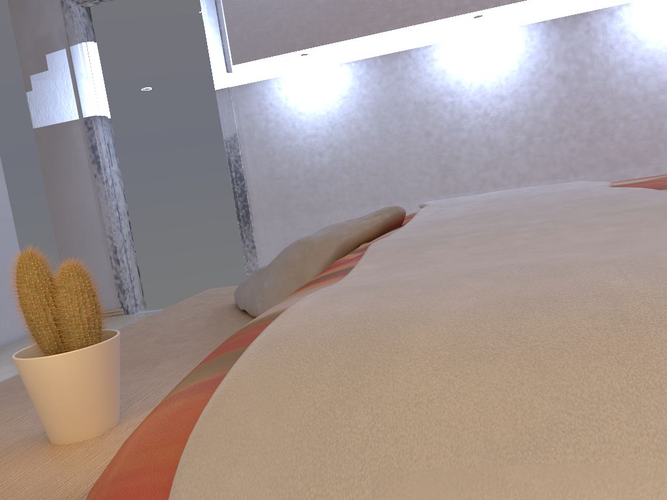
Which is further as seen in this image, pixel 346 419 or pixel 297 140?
pixel 297 140

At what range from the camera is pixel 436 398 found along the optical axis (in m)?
0.32

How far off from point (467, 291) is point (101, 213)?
3.74 meters

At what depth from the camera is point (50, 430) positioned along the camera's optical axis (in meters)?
0.80

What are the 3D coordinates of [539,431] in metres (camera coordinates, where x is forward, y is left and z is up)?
(0.29, -0.10, -0.09)

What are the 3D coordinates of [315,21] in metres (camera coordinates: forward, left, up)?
(3.08, 0.10, 1.22)

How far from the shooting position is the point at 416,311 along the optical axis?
40cm

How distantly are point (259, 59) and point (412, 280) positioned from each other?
292 cm

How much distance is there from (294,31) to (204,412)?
304cm

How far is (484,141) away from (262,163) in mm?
1295

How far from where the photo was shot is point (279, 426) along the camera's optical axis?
0.33m

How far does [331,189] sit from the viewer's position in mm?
3405

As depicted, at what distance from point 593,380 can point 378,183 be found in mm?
3067

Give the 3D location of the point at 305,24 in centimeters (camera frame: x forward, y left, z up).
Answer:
(309, 15, 121)

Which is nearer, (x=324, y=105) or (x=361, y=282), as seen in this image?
(x=361, y=282)

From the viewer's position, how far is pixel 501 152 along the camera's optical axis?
3155 millimetres

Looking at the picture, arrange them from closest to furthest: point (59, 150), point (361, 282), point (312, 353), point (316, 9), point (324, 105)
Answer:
point (312, 353), point (361, 282), point (316, 9), point (324, 105), point (59, 150)

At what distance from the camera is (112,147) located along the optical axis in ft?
12.5

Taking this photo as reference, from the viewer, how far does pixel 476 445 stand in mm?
294

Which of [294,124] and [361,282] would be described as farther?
[294,124]

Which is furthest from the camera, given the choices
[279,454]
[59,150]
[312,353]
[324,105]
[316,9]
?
[59,150]

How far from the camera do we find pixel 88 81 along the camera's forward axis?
3678mm

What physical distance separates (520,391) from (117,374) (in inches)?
26.9
